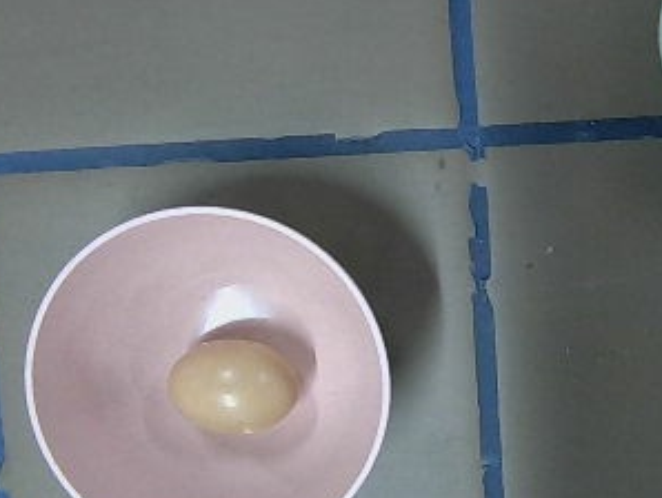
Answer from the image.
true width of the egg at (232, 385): 1.6 inches
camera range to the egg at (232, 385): 17.5 inches
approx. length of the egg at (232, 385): 2.3 inches
